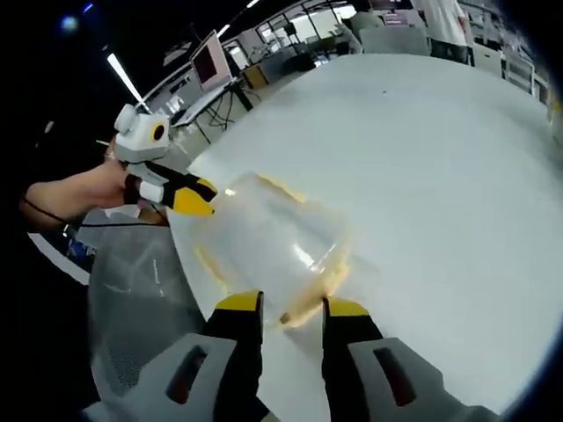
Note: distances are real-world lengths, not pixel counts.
Point (332, 77) and point (234, 127): distance? No need to be exact.

about 41cm

Where along the depth axis is point (266, 347), counting from the camera? No need to be exact.

about 17cm

Estimate the true distance between point (419, 279) and point (266, 347). No need to be exact.

about 18cm

